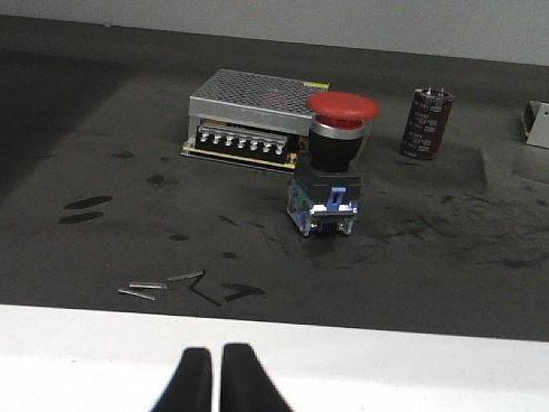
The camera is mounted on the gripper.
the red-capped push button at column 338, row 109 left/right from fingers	Right 6.7 cm.
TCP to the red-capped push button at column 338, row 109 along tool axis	19.6 cm.
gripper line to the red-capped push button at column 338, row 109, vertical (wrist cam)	Up 3.1 cm.
